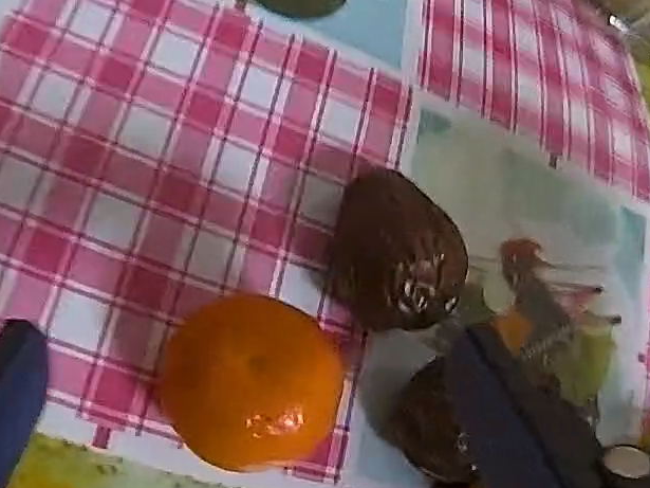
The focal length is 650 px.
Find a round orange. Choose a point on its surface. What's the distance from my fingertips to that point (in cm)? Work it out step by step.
Where the fingertips would meet: at (241, 320), depth ≈ 13.1 cm
Round orange: at (253, 379), depth ≈ 12.3 cm
Ahead = object depth - fingertip depth = 12.3 - 13.1 = -0.8 cm
Right of the fingertips ≈ 0.2 cm
Down from the fingertips ≈ 1.0 cm
Straight-line distance = √(ahead² + right² + down²) = √((-0.8)² + 0.2² + 1.0²) = 1.3 cm
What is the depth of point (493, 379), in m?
0.093
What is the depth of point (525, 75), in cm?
22.8
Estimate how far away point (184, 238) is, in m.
0.162
